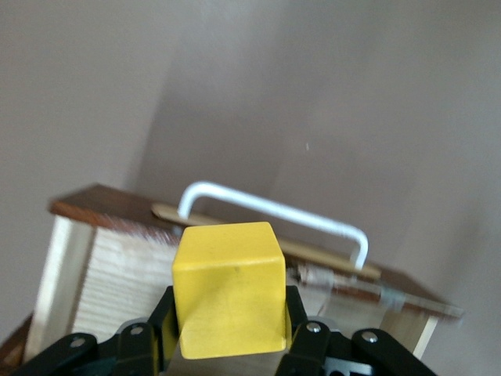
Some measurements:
**Teleop here, how wide is the yellow block at (x=228, y=266) so I can set the jaws (centimetres)? Answer in a sentence.**
To fit around the yellow block at (x=228, y=266), the fingers should spread 4.7 cm.

**Compare the depth of the yellow block at (x=228, y=266) and the handle at (x=197, y=189). Which is farther? Answer in a sentence.**
Of the yellow block at (x=228, y=266) and the handle at (x=197, y=189), the one farther from the camera is the handle.

